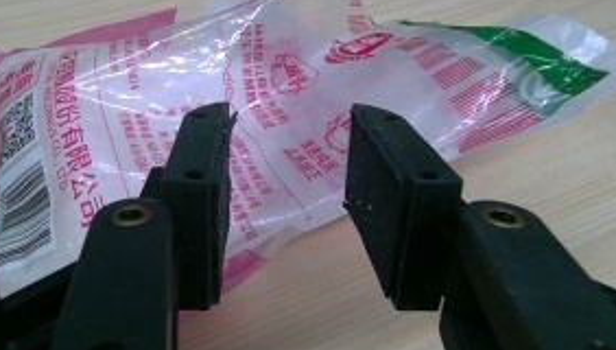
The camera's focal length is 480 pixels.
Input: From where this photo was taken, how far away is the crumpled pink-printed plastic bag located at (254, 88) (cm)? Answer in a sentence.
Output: The estimated depth of the crumpled pink-printed plastic bag located at (254, 88) from the camera is 17.2cm.
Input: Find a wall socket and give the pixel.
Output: I can't spot any wall socket.
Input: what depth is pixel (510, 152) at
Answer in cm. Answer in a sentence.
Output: Seen from the camera, pixel (510, 152) lies at a depth of 22.1cm.
